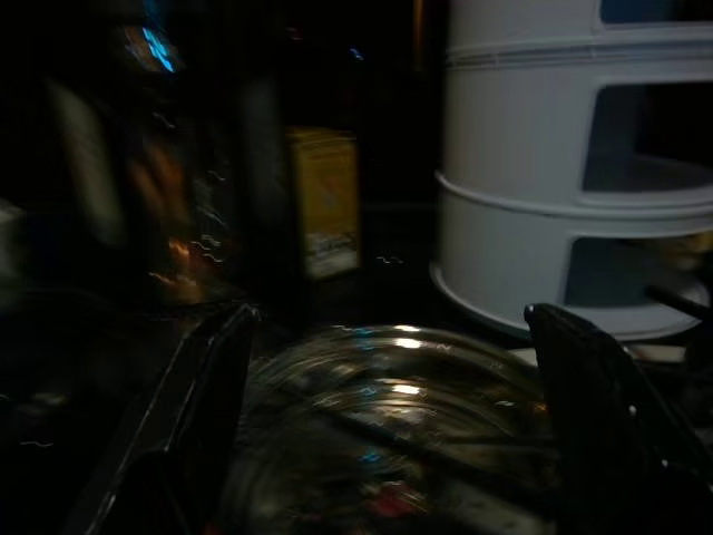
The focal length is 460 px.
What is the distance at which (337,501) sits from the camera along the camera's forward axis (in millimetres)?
189

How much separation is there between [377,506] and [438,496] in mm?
26

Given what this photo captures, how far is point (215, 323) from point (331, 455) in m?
0.14

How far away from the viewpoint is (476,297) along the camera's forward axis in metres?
0.37

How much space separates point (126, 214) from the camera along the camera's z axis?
33.0cm

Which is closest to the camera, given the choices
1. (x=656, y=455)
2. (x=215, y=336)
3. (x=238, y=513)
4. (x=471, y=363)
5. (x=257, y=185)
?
(x=656, y=455)

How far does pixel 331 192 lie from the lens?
1.478ft

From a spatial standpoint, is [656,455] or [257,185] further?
[257,185]

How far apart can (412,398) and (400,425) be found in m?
0.02

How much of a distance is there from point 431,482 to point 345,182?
12.61 inches

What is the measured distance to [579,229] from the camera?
0.30m

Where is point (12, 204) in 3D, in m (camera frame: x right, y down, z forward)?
(-0.437, -0.078, 0.568)

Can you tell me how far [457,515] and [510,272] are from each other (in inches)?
8.06

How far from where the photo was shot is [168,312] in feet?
1.15

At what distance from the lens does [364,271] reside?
1.622 feet

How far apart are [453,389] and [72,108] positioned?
31.1cm

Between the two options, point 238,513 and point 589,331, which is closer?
point 589,331

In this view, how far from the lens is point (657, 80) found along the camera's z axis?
0.878 feet

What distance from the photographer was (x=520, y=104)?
0.991 ft

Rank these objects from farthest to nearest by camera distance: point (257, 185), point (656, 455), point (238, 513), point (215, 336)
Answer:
1. point (257, 185)
2. point (238, 513)
3. point (215, 336)
4. point (656, 455)

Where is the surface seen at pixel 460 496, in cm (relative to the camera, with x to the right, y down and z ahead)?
(4.3, 9.5, 18.4)

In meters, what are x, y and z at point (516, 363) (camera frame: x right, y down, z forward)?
(0.091, 0.056, 0.256)
